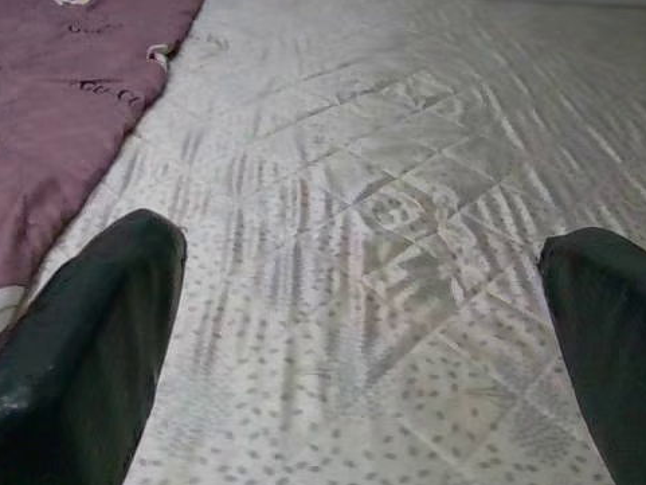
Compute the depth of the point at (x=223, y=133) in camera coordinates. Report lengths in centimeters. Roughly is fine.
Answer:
79
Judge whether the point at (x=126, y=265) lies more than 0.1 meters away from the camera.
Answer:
No.
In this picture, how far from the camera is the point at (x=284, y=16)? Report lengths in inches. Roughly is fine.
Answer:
45
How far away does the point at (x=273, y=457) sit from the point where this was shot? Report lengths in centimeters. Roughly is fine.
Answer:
45
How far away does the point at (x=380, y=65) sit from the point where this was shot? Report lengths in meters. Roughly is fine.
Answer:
1.00
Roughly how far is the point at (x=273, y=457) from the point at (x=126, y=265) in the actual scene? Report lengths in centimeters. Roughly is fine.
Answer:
41
